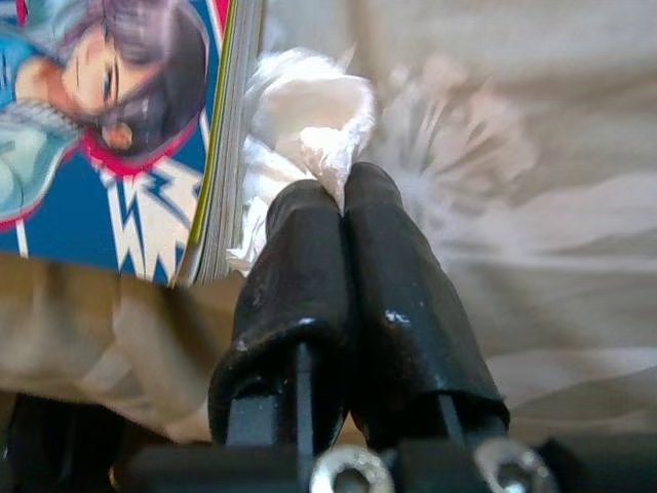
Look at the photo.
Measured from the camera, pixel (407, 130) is 10.5 cm away.
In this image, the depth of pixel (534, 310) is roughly 10.2 cm.
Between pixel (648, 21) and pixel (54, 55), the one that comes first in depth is pixel (648, 21).
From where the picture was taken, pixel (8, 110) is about 12.6 cm away.
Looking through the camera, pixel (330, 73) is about 11.8 cm away.
